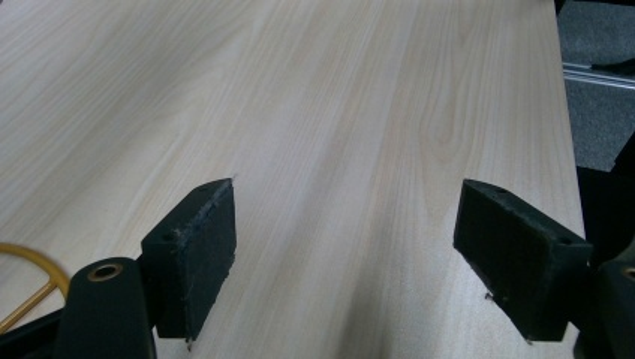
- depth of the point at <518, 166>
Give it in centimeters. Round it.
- Roughly 18 cm from the viewpoint.
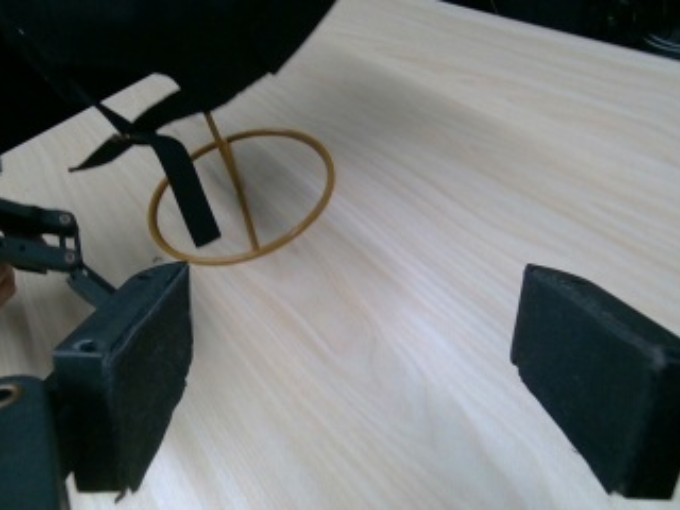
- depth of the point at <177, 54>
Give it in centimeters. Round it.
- Roughly 21 cm from the viewpoint.
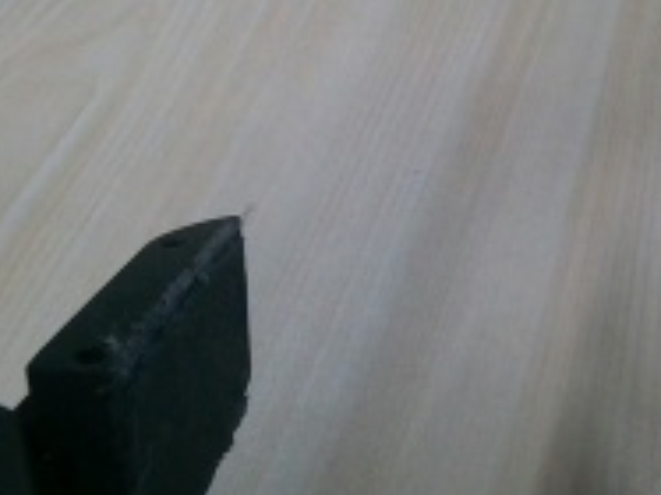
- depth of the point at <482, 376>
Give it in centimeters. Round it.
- Roughly 15 cm from the viewpoint.
